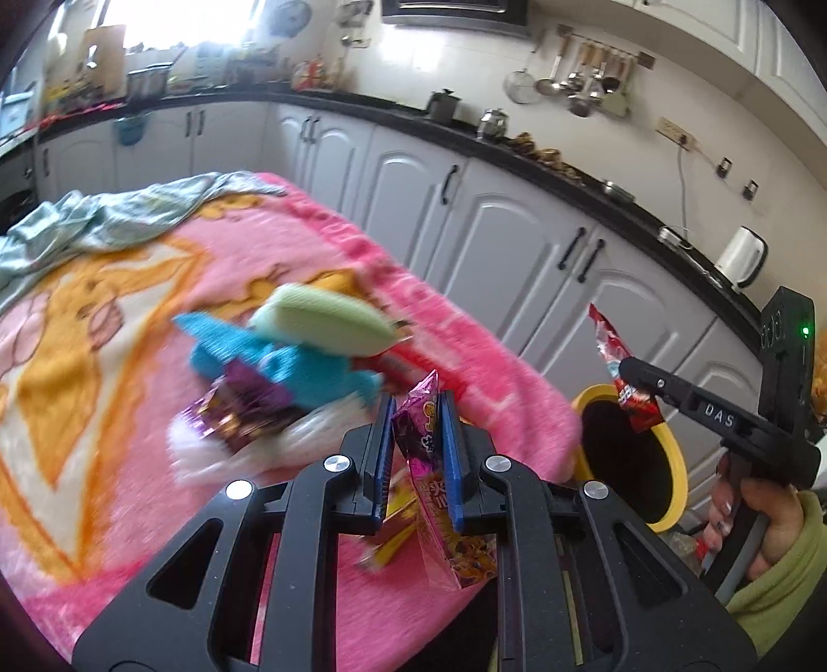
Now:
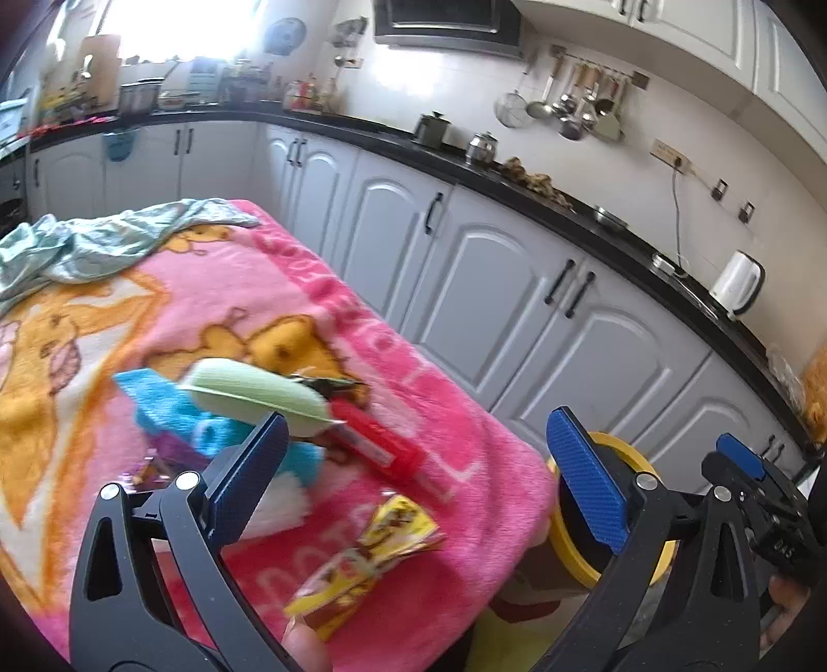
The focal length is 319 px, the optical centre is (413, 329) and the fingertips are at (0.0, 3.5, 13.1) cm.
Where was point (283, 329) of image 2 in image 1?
[326, 281]
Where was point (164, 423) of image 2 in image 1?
[229, 356]
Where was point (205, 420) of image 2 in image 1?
[270, 352]
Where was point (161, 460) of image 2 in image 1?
[226, 390]
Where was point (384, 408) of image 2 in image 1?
[425, 348]
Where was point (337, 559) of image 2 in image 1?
[400, 474]
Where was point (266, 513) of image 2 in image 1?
[333, 429]
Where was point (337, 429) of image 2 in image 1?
[389, 362]
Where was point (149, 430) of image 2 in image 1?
[206, 370]
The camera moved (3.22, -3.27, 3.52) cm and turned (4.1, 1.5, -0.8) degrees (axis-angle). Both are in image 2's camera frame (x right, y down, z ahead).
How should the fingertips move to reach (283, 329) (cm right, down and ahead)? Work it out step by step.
Match in image 1: (326, 281)
Lens distortion: too large to triangulate
Estimated depth ≈ 32.9 cm
Right of the camera ≈ -14.3 cm
Down from the camera ≈ 0.1 cm
From the fingertips = (right, down, depth) - fingertips = (-14.3, 0.1, 32.9) - (0.0, 3.5, 13.1) = (-14.3, -3.4, 19.8) cm
Is that point where the fingertips would close? no
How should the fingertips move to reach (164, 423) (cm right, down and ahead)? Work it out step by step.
Match in image 1: (229, 356)
Lens distortion: too large to triangulate
Estimated depth ≈ 16.3 cm
Right of the camera ≈ -17.3 cm
Down from the camera ≈ 6.5 cm
From the fingertips = (right, down, depth) - fingertips = (-17.3, 6.5, 16.3) - (0.0, 3.5, 13.1) = (-17.3, 3.0, 3.2) cm
Is that point where the fingertips would close? no
